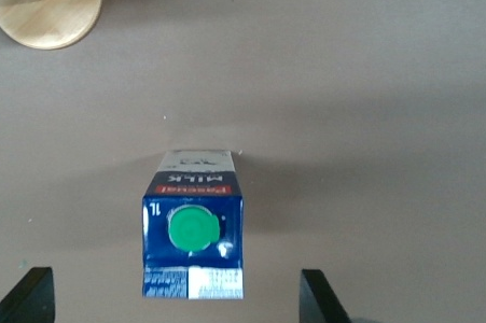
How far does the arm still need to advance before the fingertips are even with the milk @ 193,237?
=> around 128 millimetres
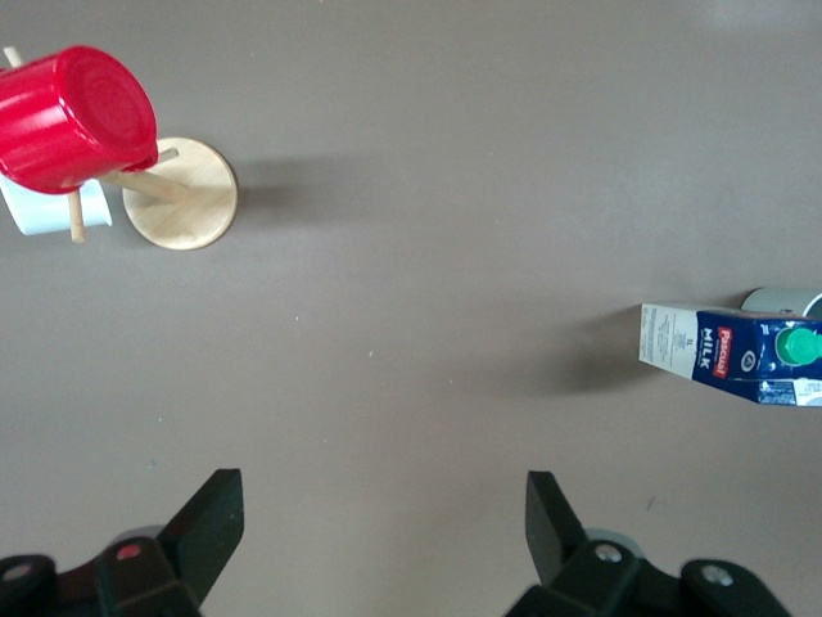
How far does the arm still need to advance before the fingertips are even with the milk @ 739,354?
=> around 279 millimetres
